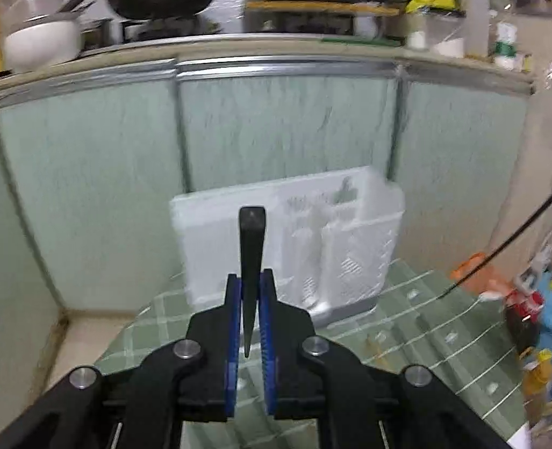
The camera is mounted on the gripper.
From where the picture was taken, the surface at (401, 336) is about 40.7 centimetres away.
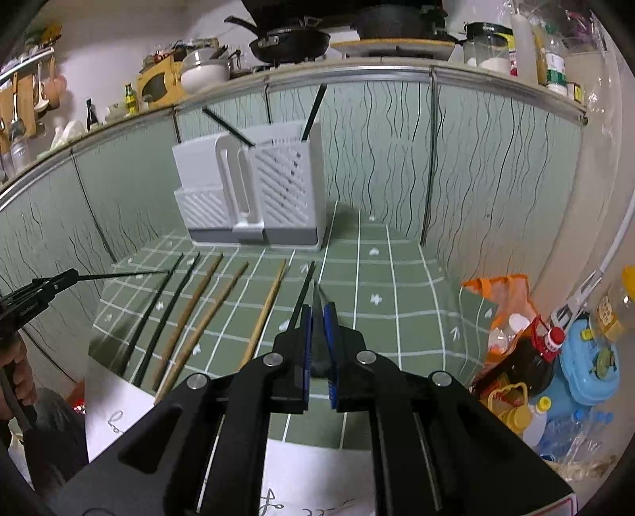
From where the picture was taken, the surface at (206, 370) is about 21.6 centimetres away.
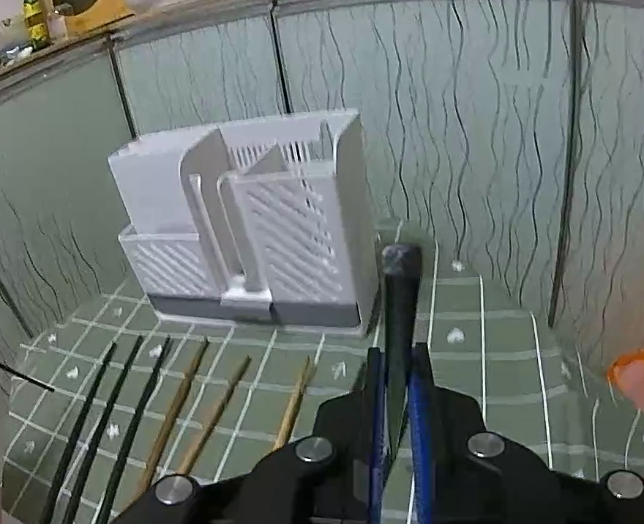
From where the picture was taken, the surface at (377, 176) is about 71.8 centimetres away.
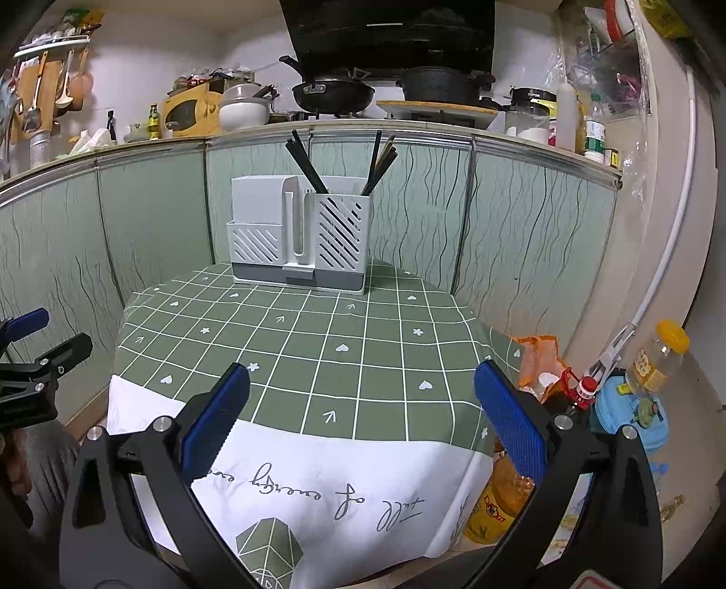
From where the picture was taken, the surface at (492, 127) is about 96.2 centimetres away.
